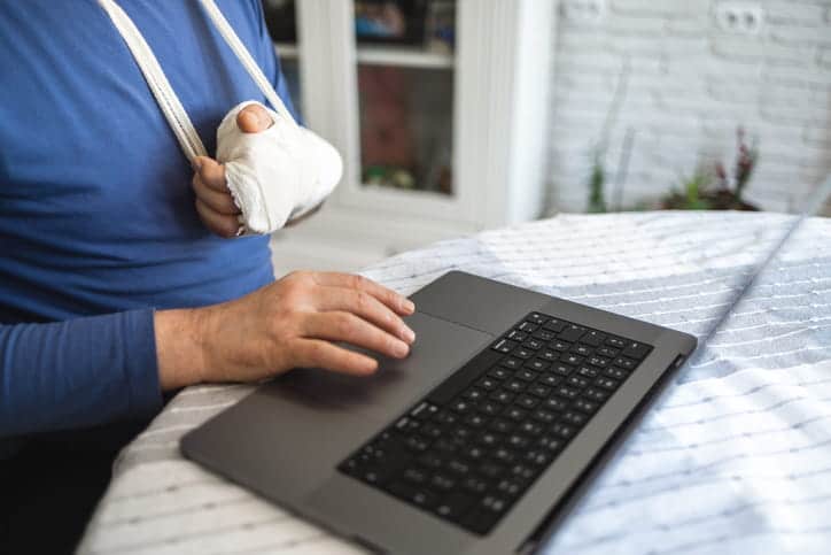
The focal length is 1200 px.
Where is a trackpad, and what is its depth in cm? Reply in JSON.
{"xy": [390, 372], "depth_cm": 95.8}
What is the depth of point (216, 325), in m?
0.990
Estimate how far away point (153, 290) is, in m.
1.183
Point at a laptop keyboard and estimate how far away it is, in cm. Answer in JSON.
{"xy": [498, 421], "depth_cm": 88.8}
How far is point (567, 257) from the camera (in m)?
1.212
